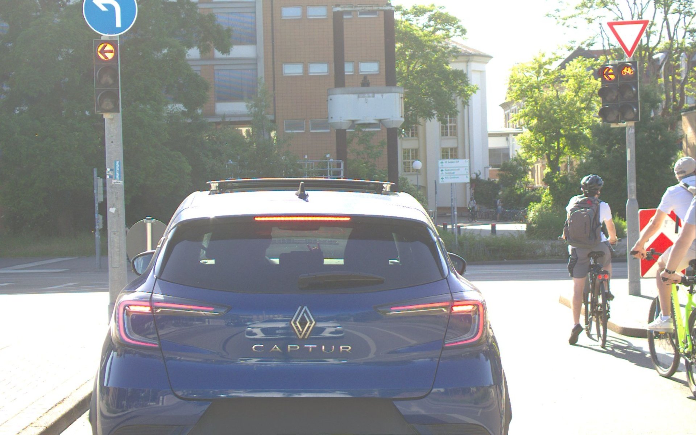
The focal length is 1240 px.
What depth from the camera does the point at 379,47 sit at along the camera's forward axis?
79.6 meters

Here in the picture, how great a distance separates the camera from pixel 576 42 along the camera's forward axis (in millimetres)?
70182

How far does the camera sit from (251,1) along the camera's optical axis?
79.5 meters

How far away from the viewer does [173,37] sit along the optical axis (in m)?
55.3

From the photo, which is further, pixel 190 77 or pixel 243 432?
pixel 190 77

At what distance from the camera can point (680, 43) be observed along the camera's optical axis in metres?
68.8

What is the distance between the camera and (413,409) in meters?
4.87

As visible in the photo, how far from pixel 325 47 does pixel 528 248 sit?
4215cm

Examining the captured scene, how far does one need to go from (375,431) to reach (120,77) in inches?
2419

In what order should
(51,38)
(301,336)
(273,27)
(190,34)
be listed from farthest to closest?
(273,27), (190,34), (51,38), (301,336)

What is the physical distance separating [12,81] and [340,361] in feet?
162

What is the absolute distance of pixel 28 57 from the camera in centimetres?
5111

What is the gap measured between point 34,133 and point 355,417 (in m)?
47.9

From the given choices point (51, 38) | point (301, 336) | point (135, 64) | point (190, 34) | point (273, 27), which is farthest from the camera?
point (273, 27)

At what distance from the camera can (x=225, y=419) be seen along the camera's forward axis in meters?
4.87

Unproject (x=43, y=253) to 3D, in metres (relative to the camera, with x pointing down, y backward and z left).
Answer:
(1.64, -50.84, 12.37)

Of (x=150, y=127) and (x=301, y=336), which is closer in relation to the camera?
(x=301, y=336)

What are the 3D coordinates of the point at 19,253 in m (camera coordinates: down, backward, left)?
(1.65, -51.13, 13.45)

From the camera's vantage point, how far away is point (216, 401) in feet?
16.0

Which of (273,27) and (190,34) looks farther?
(273,27)

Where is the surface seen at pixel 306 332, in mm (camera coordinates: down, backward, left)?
(451, -4728, 148)

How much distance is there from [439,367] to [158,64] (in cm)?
5035

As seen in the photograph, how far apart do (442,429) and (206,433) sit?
927 millimetres
